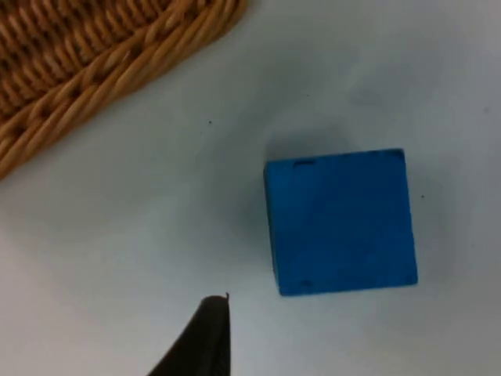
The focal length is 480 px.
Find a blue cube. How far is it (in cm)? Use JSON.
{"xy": [341, 236], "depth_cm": 17.0}
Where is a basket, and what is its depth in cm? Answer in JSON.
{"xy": [75, 55], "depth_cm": 21.1}
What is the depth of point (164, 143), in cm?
22.0
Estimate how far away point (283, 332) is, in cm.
21.7
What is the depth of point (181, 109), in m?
0.221
